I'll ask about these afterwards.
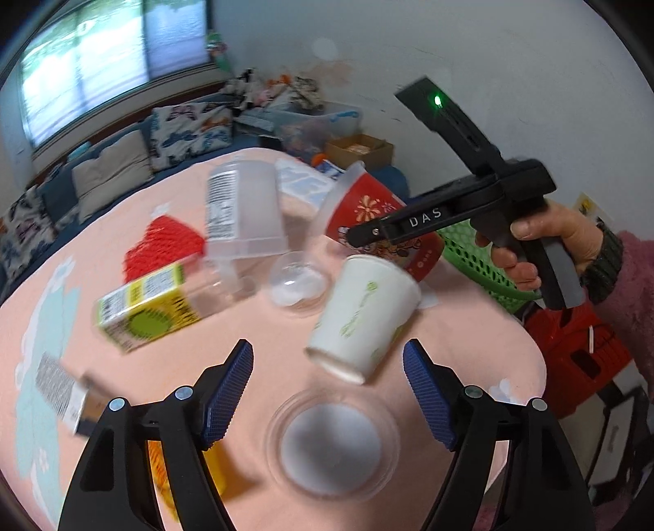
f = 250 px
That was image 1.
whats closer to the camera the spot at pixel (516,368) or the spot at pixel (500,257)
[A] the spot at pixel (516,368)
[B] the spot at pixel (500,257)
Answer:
B
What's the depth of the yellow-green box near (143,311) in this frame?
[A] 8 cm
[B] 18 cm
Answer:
B
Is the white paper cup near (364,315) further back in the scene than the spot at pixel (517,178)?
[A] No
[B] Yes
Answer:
B
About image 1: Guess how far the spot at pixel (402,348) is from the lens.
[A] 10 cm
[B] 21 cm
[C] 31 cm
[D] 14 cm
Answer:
B
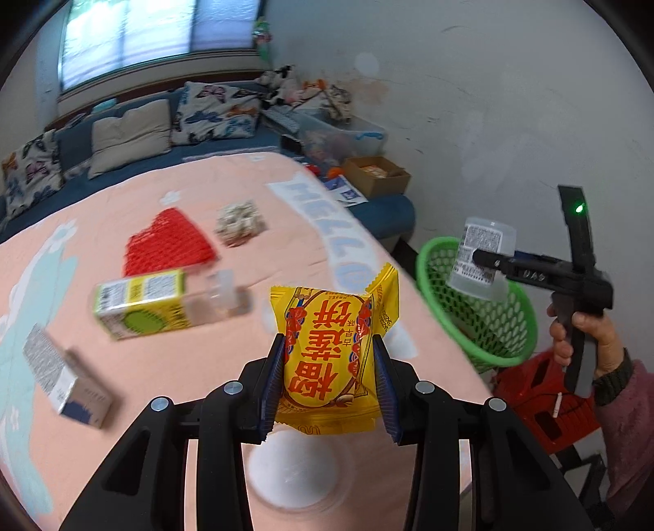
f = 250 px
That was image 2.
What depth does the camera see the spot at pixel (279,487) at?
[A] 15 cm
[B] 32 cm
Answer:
A
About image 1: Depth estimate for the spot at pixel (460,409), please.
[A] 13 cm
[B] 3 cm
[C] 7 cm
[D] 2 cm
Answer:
C
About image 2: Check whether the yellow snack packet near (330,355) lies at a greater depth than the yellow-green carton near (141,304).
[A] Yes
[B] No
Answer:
B
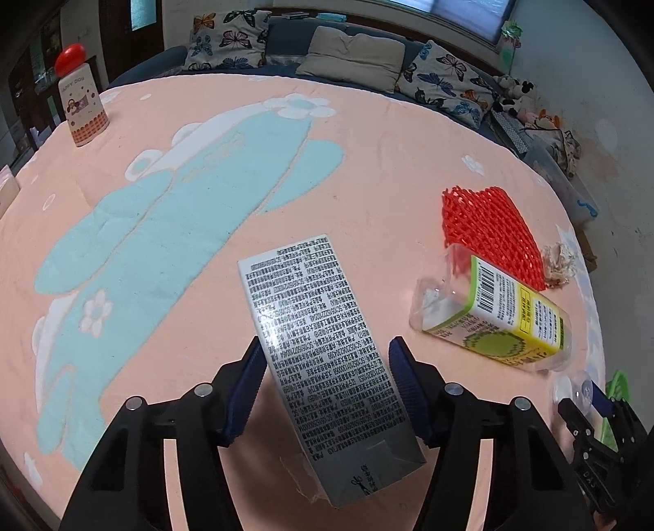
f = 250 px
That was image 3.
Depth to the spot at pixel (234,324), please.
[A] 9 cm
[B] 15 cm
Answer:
B
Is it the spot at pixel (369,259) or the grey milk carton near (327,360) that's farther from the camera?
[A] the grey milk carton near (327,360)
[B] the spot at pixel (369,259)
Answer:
B
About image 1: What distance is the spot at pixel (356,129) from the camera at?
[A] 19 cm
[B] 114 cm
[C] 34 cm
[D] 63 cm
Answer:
B
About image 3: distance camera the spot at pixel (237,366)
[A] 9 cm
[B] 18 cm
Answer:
A
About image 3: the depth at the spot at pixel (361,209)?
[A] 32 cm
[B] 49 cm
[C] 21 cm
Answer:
C
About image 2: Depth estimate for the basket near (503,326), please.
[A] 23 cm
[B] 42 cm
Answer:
B
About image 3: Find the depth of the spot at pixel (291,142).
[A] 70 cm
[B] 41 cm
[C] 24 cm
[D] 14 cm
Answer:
C
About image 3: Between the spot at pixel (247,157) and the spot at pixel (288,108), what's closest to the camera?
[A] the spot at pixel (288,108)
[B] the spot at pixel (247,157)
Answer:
B
